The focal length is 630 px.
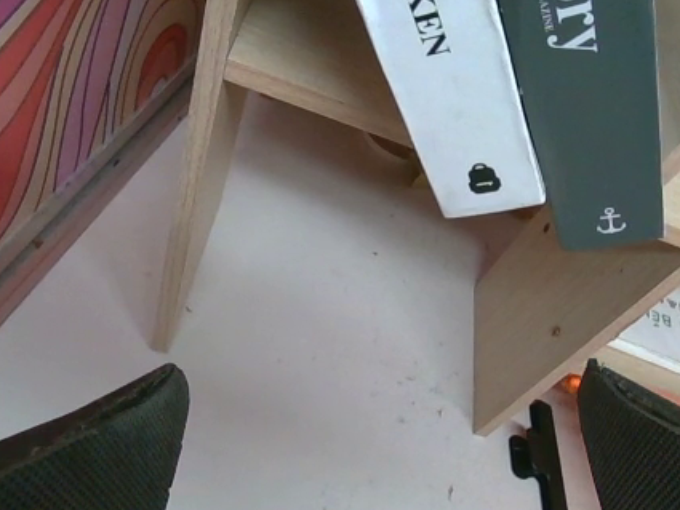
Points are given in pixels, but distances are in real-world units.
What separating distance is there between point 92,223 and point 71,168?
93 millimetres

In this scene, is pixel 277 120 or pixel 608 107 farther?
pixel 277 120

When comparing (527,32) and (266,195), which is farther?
(266,195)

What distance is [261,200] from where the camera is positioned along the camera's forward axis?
0.560 metres

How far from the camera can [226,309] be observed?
0.482 metres

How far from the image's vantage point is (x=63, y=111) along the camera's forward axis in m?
0.509

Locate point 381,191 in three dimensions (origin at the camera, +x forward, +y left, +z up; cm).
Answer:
(61.3, -4.1, 6.1)

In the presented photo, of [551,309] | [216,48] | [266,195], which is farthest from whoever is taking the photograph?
[266,195]

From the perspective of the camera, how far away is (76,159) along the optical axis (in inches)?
22.10

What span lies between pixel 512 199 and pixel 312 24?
0.419 ft

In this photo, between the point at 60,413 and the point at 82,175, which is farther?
the point at 82,175

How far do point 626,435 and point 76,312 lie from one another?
0.405 metres

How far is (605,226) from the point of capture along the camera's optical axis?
9.32 inches

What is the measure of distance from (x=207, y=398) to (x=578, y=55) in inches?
13.30

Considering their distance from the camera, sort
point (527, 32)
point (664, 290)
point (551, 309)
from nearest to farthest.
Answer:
point (527, 32), point (664, 290), point (551, 309)

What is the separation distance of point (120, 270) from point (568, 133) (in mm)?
361

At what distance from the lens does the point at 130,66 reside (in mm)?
581

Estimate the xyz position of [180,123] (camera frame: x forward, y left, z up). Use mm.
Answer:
(585, 142, 116)

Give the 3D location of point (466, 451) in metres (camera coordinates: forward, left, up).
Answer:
(0.467, -0.097, -0.151)

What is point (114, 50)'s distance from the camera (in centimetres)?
54.3

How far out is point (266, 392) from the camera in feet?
1.475

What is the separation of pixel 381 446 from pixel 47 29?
36.6cm

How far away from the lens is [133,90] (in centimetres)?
61.1
